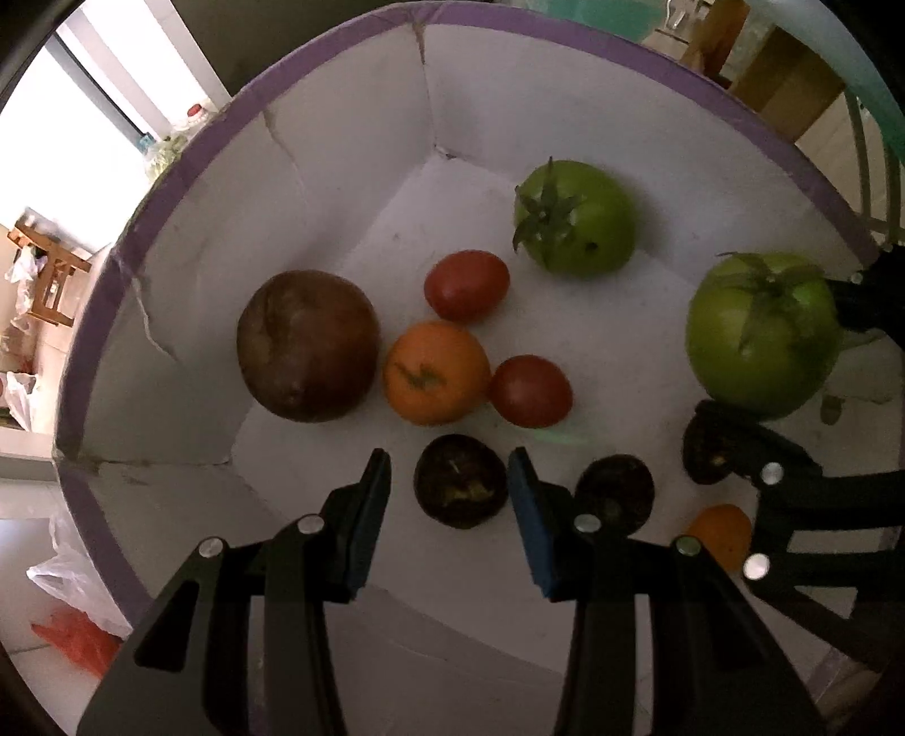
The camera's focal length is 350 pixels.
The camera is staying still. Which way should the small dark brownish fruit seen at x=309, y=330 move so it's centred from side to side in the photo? right
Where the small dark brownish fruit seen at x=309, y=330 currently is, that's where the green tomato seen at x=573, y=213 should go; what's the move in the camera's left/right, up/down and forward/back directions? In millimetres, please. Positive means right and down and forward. -108, 56, -16
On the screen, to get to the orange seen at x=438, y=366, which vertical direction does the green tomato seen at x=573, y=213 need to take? down
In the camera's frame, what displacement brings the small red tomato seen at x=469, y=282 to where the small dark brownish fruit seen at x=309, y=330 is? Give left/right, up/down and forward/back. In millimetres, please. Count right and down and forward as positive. -61, 26, -34
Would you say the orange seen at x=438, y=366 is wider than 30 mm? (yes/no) Yes.
